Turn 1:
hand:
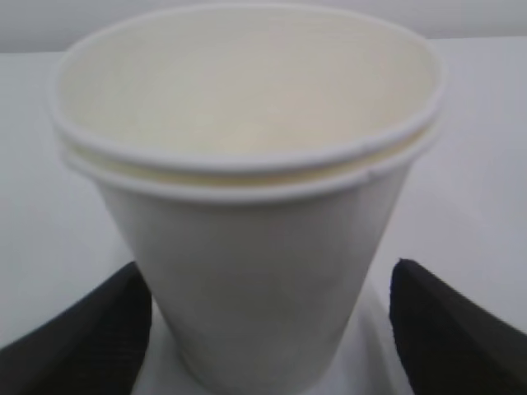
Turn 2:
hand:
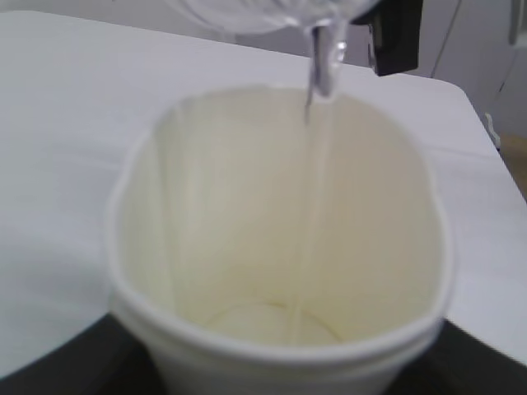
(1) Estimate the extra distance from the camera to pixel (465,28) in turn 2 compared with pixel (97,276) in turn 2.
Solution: 980 mm.
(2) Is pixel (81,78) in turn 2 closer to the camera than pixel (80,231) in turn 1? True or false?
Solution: False.
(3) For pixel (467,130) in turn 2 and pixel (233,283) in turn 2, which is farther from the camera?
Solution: Pixel (467,130) in turn 2.
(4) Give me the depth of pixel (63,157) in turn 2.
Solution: 274 mm.
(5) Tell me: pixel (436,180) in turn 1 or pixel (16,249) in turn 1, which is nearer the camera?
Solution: Pixel (16,249) in turn 1.
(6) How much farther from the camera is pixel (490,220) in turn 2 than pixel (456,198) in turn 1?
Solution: 95 mm.
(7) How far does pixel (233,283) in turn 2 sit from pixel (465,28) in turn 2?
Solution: 1268 mm.
